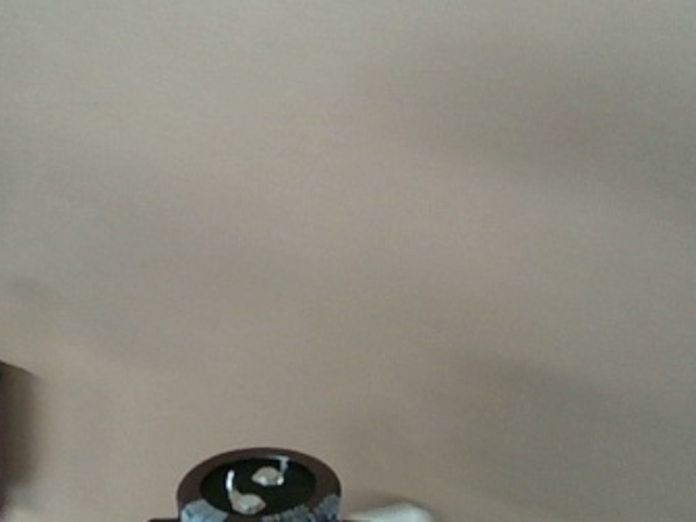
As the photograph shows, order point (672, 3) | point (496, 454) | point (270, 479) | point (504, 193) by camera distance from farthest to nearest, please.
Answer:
point (496, 454), point (504, 193), point (672, 3), point (270, 479)

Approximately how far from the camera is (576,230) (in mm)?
250

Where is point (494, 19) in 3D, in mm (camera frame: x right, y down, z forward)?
(41, -69, 234)

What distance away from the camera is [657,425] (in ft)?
0.872

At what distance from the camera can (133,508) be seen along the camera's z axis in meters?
0.306

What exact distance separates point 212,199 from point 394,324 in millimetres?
73

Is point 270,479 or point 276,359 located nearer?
point 270,479

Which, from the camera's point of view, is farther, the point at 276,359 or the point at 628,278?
the point at 276,359

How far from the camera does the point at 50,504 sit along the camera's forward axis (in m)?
0.312

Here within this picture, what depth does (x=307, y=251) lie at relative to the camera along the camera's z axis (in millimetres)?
263

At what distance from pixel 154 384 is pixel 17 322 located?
0.056 meters

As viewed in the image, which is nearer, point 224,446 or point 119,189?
point 119,189

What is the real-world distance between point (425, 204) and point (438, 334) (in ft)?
0.145

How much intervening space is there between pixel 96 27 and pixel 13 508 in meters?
0.194

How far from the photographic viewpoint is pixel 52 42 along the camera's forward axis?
0.831ft

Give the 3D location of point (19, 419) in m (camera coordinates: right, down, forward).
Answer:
(-0.127, 0.061, 0.301)

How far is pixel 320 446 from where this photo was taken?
28.6 cm

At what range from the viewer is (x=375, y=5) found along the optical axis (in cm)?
23.7

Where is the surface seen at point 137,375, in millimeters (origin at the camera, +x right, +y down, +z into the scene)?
(-77, 42, 287)

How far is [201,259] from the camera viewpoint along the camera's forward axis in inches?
10.62

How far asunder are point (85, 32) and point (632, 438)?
221 mm

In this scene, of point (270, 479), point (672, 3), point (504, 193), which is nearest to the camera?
point (270, 479)

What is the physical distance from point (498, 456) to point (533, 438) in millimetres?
14
